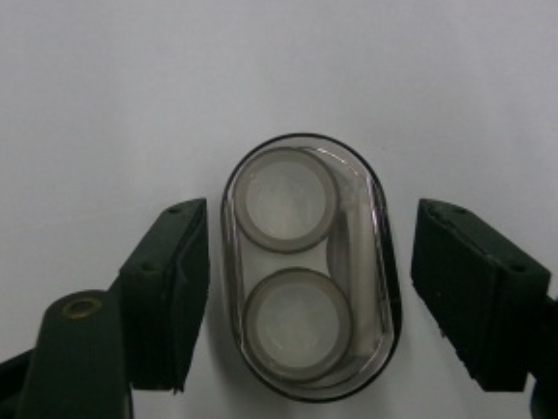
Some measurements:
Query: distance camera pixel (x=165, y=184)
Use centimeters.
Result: ~12.1 cm
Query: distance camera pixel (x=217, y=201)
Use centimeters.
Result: ~12.1 cm
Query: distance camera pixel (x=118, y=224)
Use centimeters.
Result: ~11.9 cm
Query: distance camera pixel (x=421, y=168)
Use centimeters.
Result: ~12.4 cm
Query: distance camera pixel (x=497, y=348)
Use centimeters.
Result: ~6.6 cm
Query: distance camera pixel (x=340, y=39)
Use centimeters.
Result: ~13.1 cm
